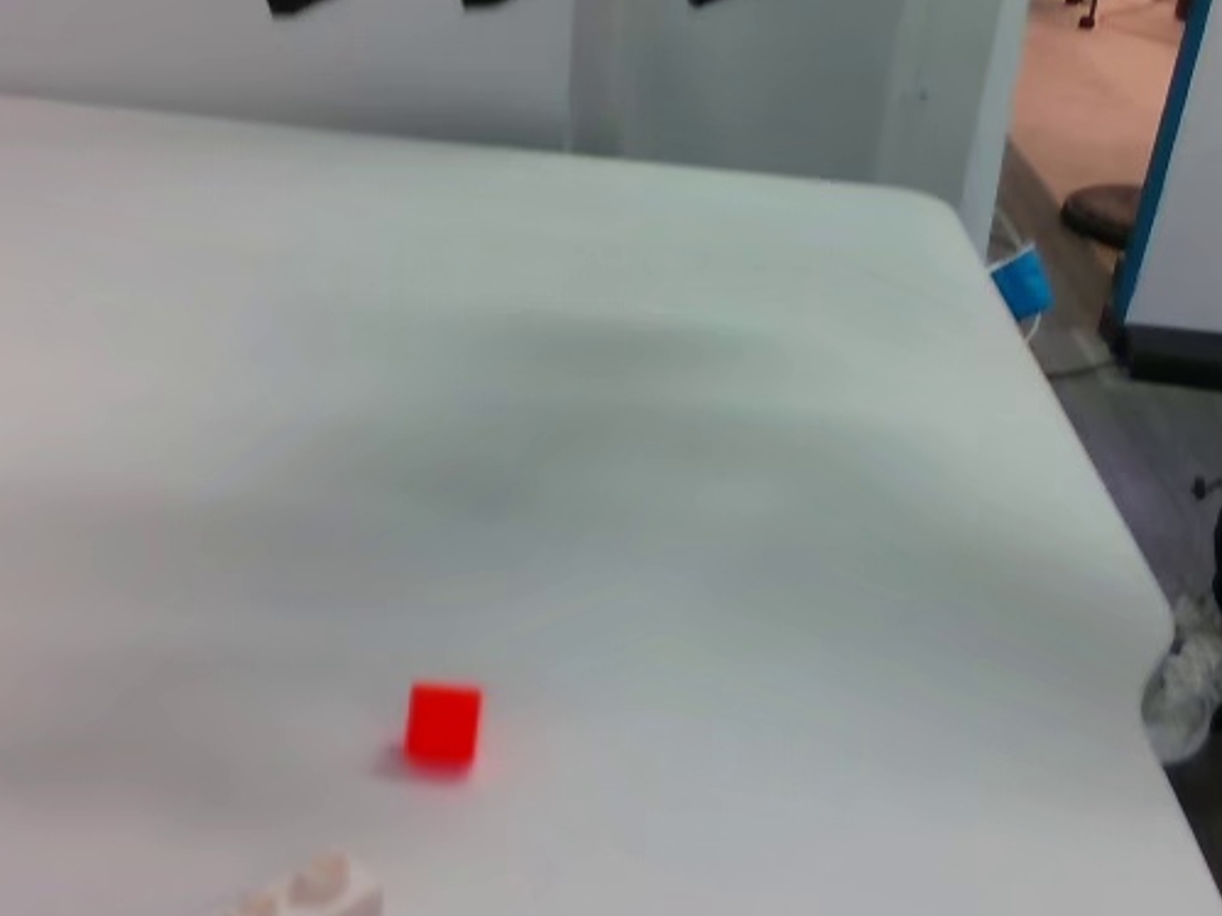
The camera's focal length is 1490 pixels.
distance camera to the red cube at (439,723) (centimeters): 33.4
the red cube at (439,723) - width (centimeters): 1.7
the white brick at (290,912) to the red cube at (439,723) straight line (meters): 0.061
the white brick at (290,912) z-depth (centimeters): 28.1
